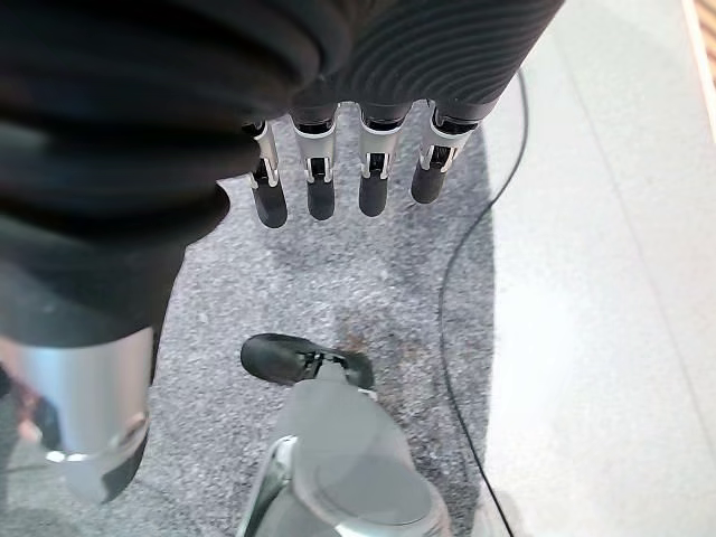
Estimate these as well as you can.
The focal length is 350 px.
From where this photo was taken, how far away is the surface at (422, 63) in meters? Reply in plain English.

I'd say 0.082 meters.

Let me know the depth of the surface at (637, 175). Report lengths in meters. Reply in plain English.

0.617 meters.

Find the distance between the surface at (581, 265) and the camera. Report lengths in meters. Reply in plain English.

Looks like 0.593 meters.

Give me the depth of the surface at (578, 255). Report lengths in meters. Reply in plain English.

It's about 0.595 meters away.

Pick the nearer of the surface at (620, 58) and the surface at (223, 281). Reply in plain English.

The surface at (223, 281) sits closer.

